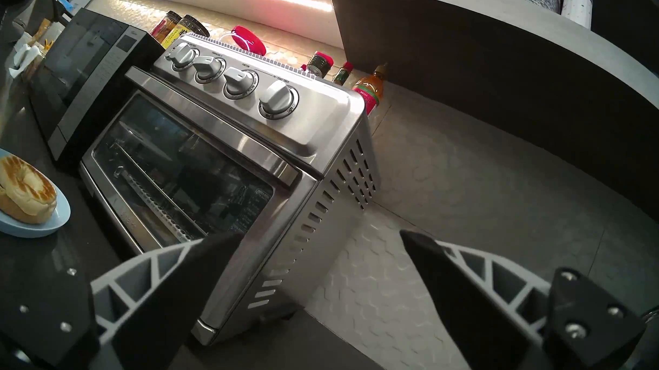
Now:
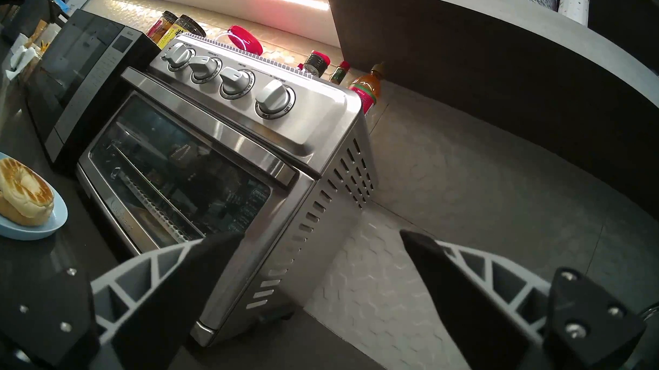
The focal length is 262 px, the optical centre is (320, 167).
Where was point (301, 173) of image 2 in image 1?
[304, 173]
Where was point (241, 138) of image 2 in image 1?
[245, 138]
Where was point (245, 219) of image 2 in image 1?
[248, 219]
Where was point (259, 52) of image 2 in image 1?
[262, 52]
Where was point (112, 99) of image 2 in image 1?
[116, 98]
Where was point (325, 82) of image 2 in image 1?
[328, 83]
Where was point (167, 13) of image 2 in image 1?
[171, 13]
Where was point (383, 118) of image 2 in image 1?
[386, 119]
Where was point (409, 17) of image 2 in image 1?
[412, 19]
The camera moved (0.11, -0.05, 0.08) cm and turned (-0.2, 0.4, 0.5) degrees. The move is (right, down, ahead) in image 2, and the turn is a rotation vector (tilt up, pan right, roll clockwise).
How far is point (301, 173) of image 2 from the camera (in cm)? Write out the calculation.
In image 1: (304, 173)
Lens distortion: small
With the camera's turn undone = (304, 173) rotated by (0.2, -0.4, -0.5) degrees = (302, 172)
Disparity in x = 302 - 301 = 1 px, too small to triangulate
Estimated depth: about 27.3 cm
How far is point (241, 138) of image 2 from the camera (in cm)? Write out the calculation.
In image 1: (245, 138)
Lens distortion: small
With the camera's turn undone = (245, 138) rotated by (0.2, -0.4, -0.5) degrees = (243, 138)
Disparity in x = 243 - 241 = 2 px, too small to triangulate
Estimated depth: about 27.3 cm
